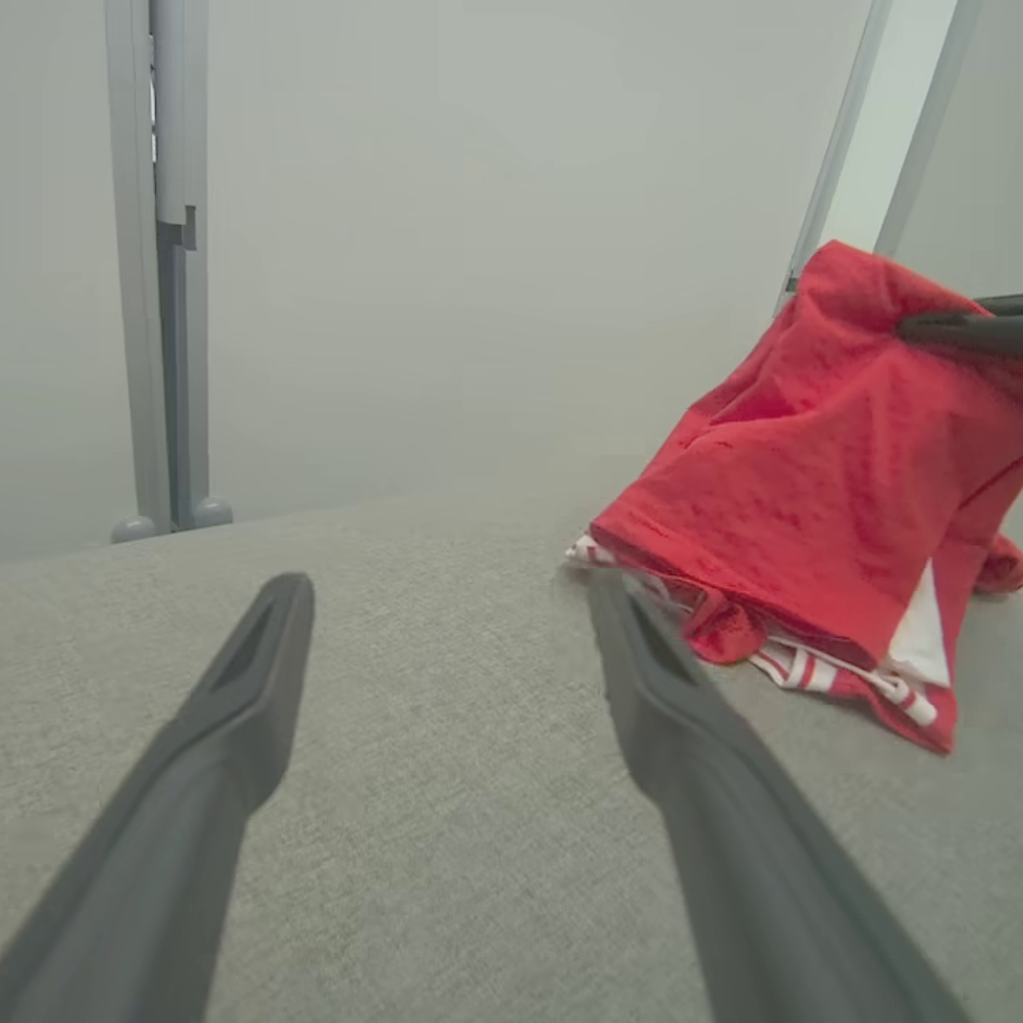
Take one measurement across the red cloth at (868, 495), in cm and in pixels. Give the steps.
Actual size ~ 15.4 cm
Edges: (728, 379), (975, 584)
Apparent size = sqrt((975 - 728)**2 + (584 - 379)**2) = 321 px
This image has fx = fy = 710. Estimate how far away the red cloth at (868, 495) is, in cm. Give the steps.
Depth = focal length * actual size / apparent size = 710 * 15.4 / 321 = 34.1 cm
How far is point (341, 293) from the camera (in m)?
0.67
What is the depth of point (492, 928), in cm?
17.8
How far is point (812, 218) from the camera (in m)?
1.07
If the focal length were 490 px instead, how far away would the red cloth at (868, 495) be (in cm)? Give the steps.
Depth = focal length * actual size / apparent size = 490 * 15.4 / 321 = 23.5 cm
